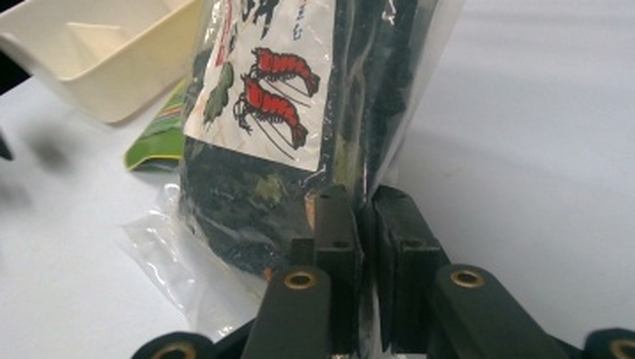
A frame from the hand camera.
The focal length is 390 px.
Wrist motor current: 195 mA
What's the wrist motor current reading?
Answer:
The wrist motor current is 195 mA.
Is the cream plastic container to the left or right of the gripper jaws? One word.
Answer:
Left
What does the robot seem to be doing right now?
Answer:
Grasping a package
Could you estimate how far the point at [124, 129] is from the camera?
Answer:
~33.2 cm.
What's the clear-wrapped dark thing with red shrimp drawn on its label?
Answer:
A plastic-wrapped food package
